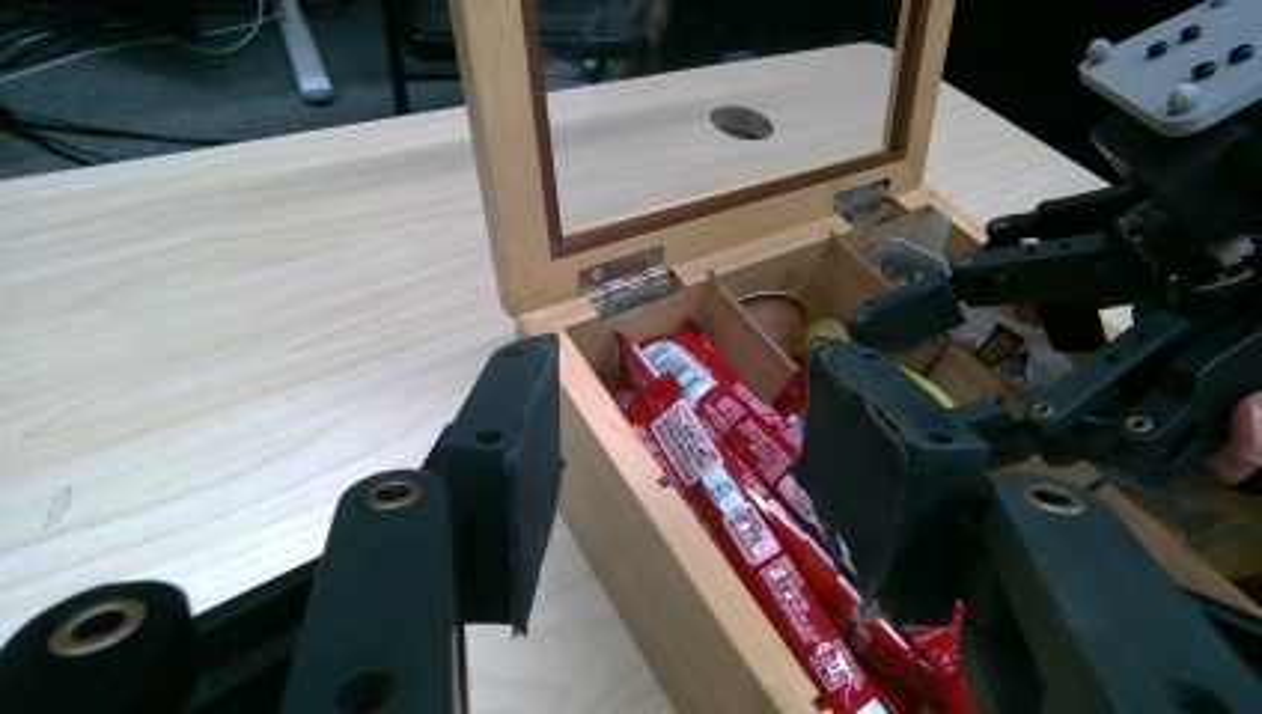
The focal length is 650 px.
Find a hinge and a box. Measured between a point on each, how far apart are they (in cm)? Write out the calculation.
Hinge: at (623, 284), depth: about 24.7 cm
Box: at (638, 200), depth: about 24.6 cm
Gap in the image plane: about 3.2 cm
Depth gap = 24.7 - 24.6 = 0.1 cm
Distance = sqrt(gap in the image plane^2 + depth gap^2) = sqrt(3.2^2 + 0.1^2) = 3.2 cm
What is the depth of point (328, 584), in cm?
5.7
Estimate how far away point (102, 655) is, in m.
0.05
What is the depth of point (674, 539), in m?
0.18
